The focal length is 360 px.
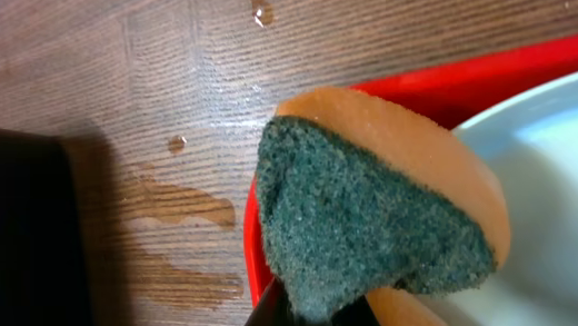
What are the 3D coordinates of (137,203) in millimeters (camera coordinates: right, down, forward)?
(-66, 17, 163)

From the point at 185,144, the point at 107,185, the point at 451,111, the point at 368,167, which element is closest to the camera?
the point at 368,167

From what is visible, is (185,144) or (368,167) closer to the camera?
(368,167)

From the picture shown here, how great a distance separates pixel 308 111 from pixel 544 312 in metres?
0.085

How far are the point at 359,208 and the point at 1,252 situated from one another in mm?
149

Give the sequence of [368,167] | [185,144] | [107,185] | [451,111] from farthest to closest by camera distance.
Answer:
1. [107,185]
2. [185,144]
3. [451,111]
4. [368,167]

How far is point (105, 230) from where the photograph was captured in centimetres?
17.3

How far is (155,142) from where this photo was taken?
15.6cm

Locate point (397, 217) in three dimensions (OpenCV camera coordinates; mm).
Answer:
(20, 10, 66)

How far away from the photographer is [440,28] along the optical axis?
104mm

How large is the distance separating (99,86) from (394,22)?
0.132 metres

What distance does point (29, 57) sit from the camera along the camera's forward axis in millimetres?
187

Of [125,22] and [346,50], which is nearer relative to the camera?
[346,50]

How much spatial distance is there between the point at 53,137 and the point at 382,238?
0.179 m

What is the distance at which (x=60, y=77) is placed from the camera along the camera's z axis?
0.178 metres

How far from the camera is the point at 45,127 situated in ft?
0.610

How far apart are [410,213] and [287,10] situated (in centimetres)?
9.0

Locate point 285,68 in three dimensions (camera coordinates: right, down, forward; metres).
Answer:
(-0.001, -0.034, 0.127)

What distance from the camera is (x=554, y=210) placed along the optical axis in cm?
8.9

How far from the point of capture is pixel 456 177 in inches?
2.84

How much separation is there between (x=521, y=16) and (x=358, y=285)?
0.286 feet

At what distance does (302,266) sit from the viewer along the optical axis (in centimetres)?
6.8

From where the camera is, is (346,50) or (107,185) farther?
(107,185)
